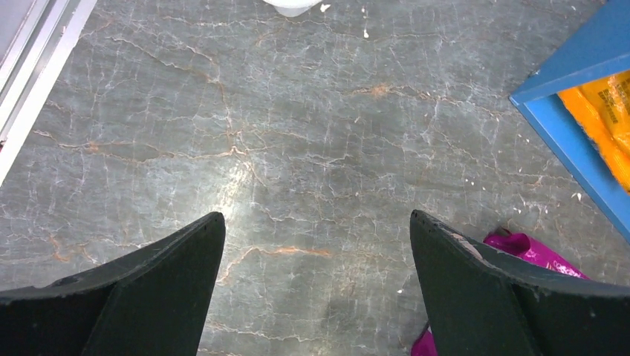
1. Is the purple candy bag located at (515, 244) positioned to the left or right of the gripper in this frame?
Right
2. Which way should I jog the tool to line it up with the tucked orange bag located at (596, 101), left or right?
Right
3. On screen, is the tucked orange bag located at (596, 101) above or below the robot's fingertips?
Above
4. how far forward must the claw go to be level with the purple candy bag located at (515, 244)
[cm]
6.0 centimetres
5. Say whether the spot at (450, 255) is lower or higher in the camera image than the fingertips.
Lower
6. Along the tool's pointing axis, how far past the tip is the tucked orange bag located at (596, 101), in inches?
5.9 inches
